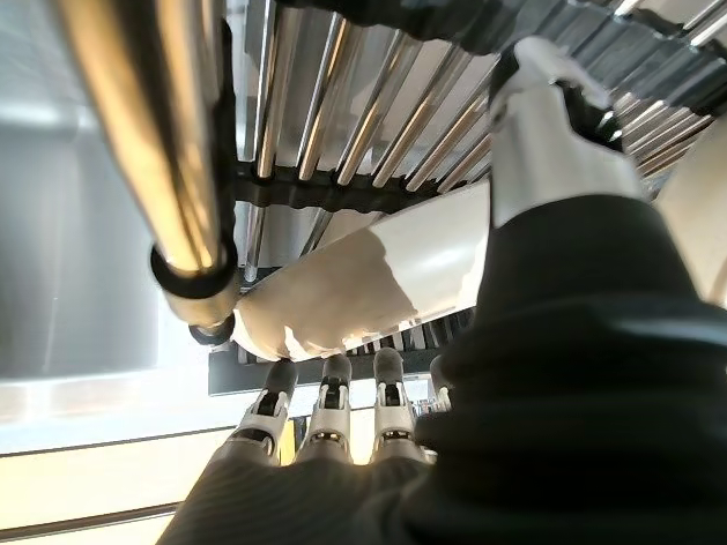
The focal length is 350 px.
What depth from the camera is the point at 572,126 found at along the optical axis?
58mm

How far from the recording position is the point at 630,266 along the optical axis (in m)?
0.047

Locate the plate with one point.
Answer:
(363, 274)

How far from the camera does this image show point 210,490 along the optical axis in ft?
0.228

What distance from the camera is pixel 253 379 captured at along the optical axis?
0.748ft

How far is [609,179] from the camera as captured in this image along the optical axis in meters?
0.053

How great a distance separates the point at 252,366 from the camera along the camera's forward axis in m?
0.231

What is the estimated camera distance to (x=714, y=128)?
128 mm

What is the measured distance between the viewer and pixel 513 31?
0.301ft
